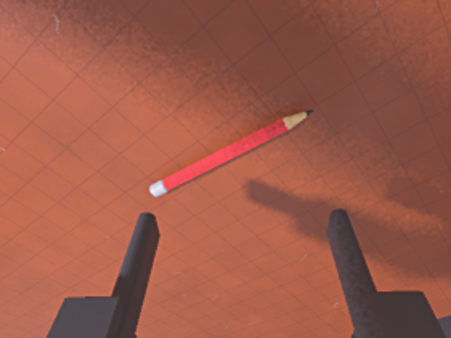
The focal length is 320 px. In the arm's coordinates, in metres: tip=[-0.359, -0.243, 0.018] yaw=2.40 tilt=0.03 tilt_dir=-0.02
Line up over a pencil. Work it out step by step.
Pencil: pixel (228, 152)
Going straight down, the gripper lands at: (244, 157)
Error right in the image ~ -0.009 m
Error up in the image ~ 0.008 m
Image right, in the arm's axes = (cos(yaw), sin(yaw)) = (cos(2.40), sin(2.40)) = (-0.737, 0.675)
Image up, in the arm's axes = (-sin(yaw), cos(yaw)) = (-0.675, -0.737)
Move = error right * image right + error up * image up = -0.009 * (-0.737, 0.675) + 0.008 * (-0.675, -0.737) = (0.001, -0.012) m
Goal = tip + move = (-0.359, -0.243) + (0.001, -0.012) = (-0.358, -0.255) m
Length of the move = sqrt(0.001**2 + (-0.012)**2) = 0.012 m
Lined up to begin with (within 0.02 m)? 0.012 < 0.02, so yes
